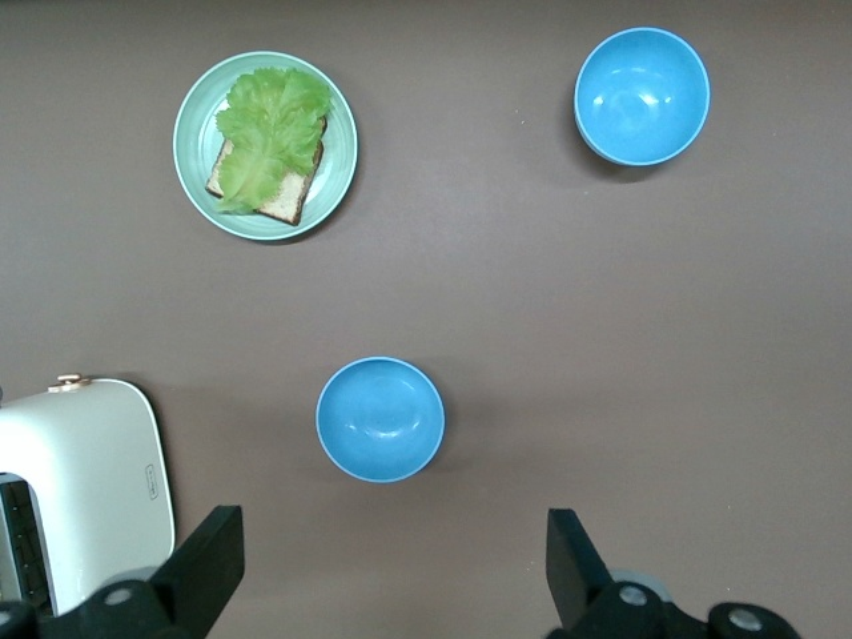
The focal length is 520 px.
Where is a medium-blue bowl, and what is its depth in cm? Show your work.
Location: (643, 83)
Edge pixels: (574, 96), (710, 96)
Span in the image = 710 − 574 = 136 px
Actual span ≈ 13.2 cm
Distance from the camera = focal length × actual span / span in the image = 520 × 13.2 / 136 = 50.5 cm
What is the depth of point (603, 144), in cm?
55.2
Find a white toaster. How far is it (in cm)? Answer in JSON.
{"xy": [87, 518], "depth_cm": 46.1}
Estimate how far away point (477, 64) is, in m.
0.559
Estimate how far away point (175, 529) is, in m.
0.607
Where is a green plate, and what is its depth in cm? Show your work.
Location: (196, 143)
Edge pixels: (265, 52), (265, 240)
Span in the image = 240 − 52 = 188 px
Actual span ≈ 20.0 cm
Distance from the camera = focal length × actual span / span in the image = 520 × 20.0 / 188 = 55.3 cm
